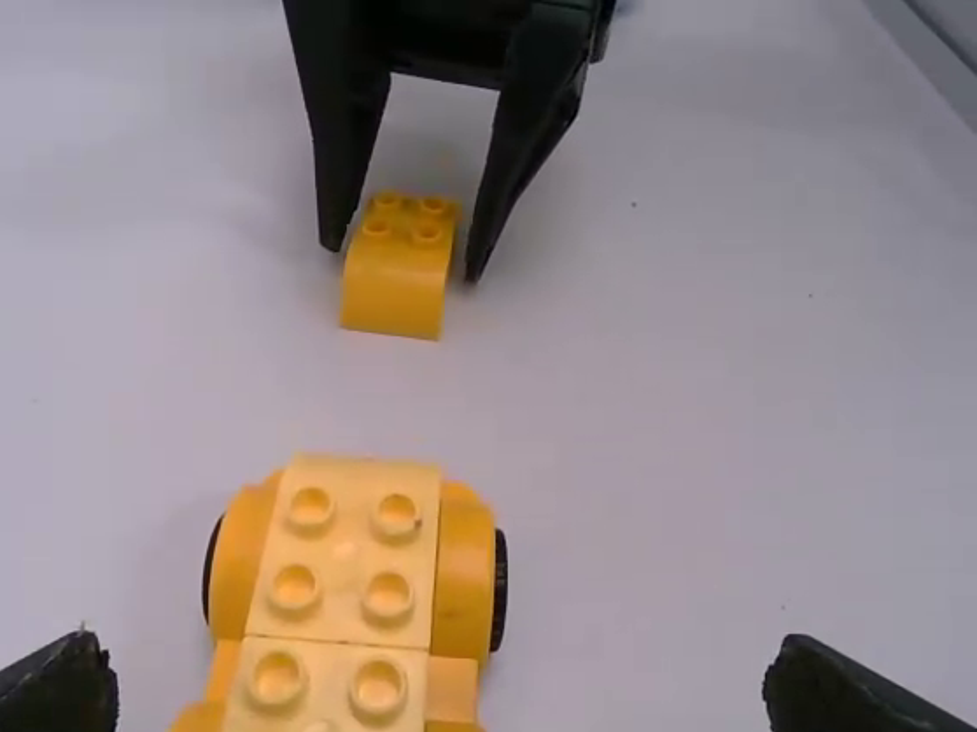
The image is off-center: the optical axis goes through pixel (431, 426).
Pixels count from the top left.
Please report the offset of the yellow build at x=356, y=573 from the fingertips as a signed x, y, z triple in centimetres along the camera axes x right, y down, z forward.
[-1.4, -0.8, 2.9]
